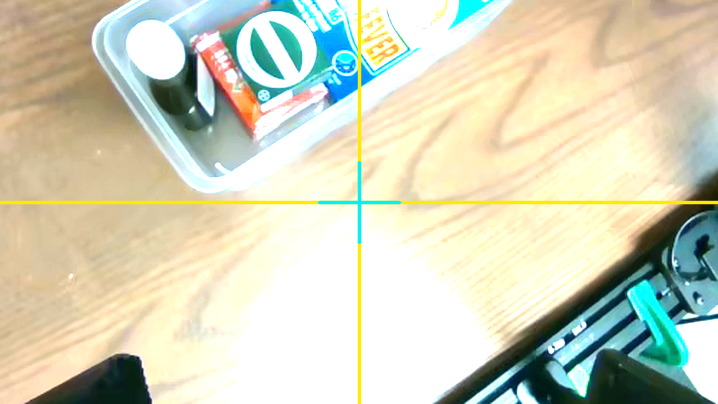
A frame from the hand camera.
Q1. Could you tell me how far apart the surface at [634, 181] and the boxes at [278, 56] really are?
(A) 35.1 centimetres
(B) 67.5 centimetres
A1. A

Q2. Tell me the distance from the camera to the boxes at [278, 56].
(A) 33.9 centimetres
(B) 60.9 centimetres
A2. A

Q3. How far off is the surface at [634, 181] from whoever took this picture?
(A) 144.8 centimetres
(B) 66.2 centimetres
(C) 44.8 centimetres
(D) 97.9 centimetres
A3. C

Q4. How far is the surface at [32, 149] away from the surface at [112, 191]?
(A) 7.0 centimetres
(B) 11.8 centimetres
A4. A

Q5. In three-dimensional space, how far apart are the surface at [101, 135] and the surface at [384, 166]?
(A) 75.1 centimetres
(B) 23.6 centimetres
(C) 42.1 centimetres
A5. B

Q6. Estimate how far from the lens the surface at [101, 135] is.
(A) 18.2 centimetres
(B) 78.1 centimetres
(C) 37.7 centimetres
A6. C

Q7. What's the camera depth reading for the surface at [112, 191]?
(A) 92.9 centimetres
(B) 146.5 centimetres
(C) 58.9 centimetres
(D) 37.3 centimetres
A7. D

